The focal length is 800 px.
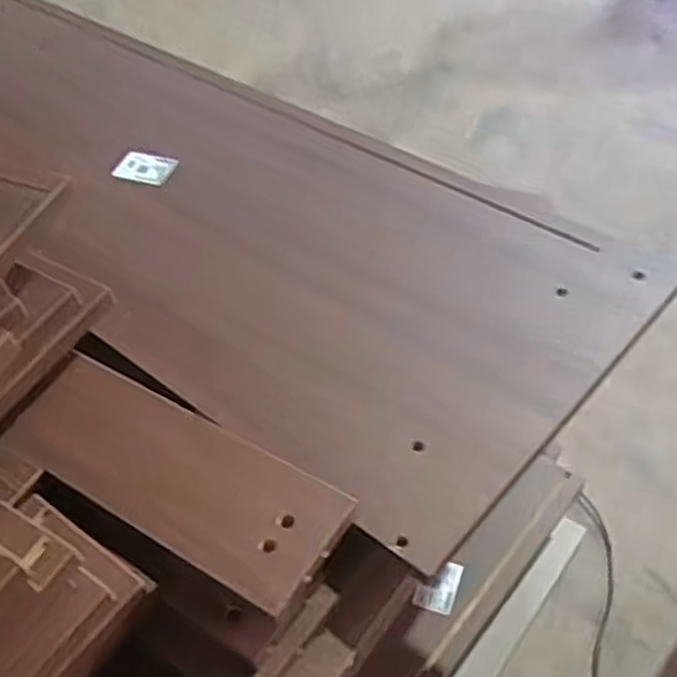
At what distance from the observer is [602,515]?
1.435m

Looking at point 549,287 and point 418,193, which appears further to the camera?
point 418,193

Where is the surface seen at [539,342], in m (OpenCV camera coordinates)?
(0.159, 0.005, 0.653)

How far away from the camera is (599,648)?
1.264 metres

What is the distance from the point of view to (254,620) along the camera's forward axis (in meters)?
0.528

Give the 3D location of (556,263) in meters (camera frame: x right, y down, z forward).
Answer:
(0.182, -0.061, 0.703)

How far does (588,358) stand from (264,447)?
261 millimetres

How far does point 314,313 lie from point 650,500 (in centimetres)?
101.5

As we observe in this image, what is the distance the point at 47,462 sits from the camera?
1.891ft

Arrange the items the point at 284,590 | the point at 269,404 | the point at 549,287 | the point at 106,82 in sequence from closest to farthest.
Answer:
the point at 284,590
the point at 269,404
the point at 549,287
the point at 106,82

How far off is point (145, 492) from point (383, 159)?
422 millimetres

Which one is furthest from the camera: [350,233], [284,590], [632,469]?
[632,469]

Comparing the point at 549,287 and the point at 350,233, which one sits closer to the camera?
the point at 549,287

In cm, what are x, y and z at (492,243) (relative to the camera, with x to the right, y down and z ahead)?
(13.5, -8.2, 73.3)

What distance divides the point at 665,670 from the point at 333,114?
5.701 ft

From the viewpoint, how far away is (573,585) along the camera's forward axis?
4.346ft

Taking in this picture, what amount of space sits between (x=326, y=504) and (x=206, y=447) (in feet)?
0.333

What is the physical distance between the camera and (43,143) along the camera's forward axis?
2.919 feet

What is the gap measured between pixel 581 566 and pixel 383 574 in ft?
2.988

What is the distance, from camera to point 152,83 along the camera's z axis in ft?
3.063

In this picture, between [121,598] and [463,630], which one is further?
[463,630]

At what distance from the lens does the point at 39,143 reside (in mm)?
889

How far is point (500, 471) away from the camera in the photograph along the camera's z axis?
58.1 centimetres
